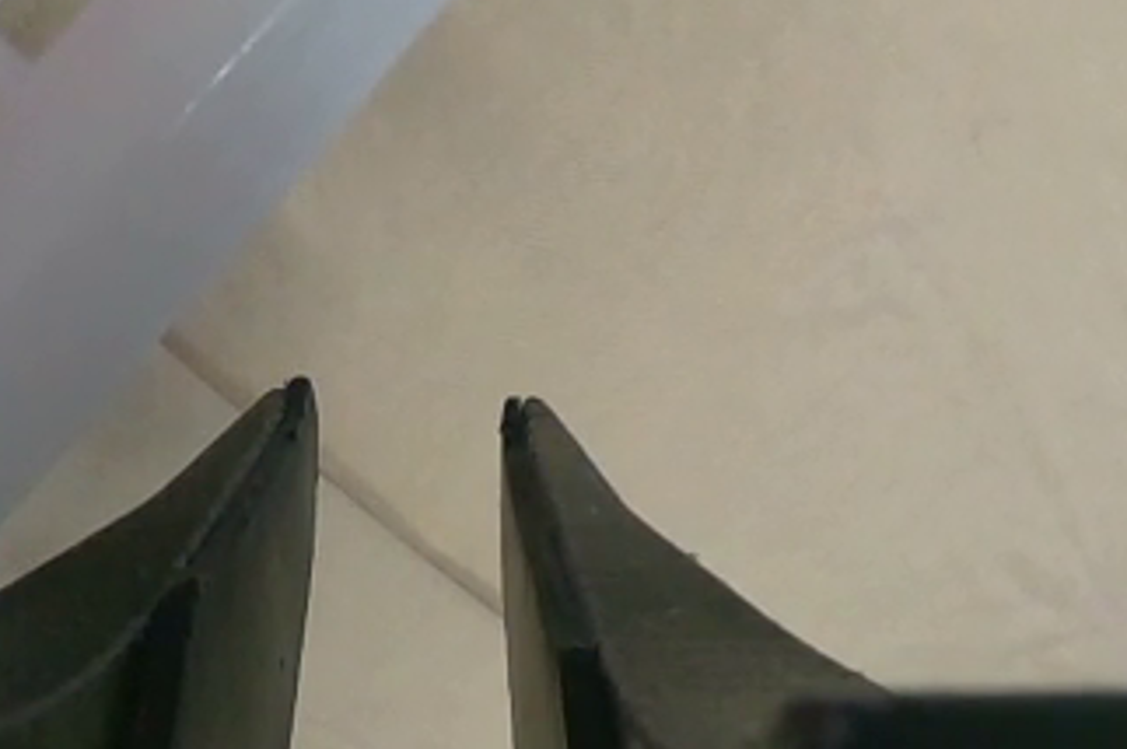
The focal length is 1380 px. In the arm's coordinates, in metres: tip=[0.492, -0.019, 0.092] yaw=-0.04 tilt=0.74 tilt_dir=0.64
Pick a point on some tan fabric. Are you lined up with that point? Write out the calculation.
Tan fabric: at (827, 155)
Going straight down, the gripper lands at: (133, 199)
Error right in the image ≈ 0.152 m
Error up in the image ≈ -0.025 m, after correcting for the viewing angle (in raw pixels, the point is above the landing spot)
Image right, in the arm's axes = (cos(yaw), sin(yaw)) = (cos(-0.04), sin(-0.04)) = (0.999, -0.040)
Image up, in the arm's axes = (-sin(yaw), cos(yaw)) = (0.040, 0.999)
Move = error right × image right + error up × image up = 0.152 × (0.999, -0.040) + (-0.025) × (0.040, 0.999) = (0.151, -0.031) m
Target = tip + move = (0.492, -0.019) + (0.151, -0.031) = (0.643, -0.050) m
Length of the move = √(0.151² + (-0.031)²) = 0.154 m
Lined up (within 0.02 m)? 0.154 ≥ 0.02, so no
